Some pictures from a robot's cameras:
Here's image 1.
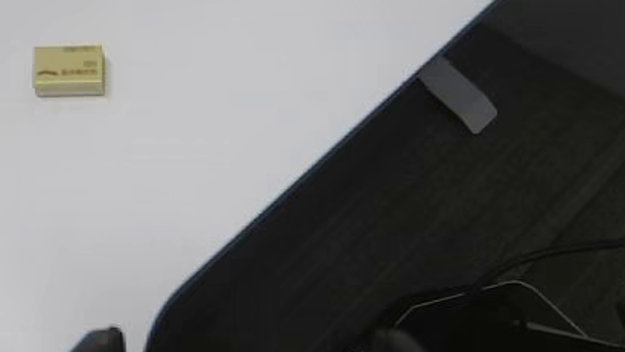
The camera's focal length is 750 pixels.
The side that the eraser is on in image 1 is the left.
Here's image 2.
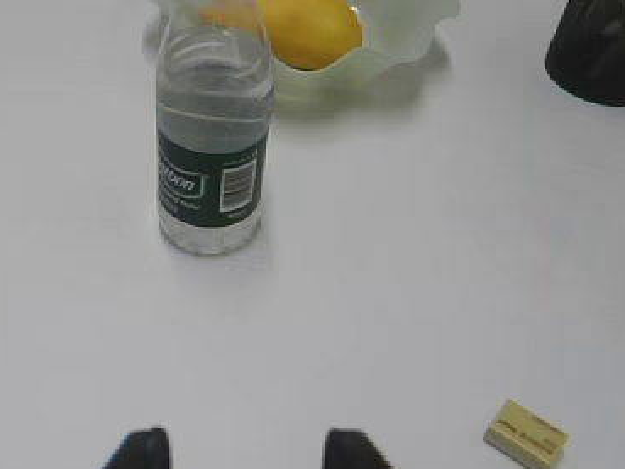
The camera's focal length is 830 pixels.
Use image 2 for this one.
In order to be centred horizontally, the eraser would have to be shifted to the left.
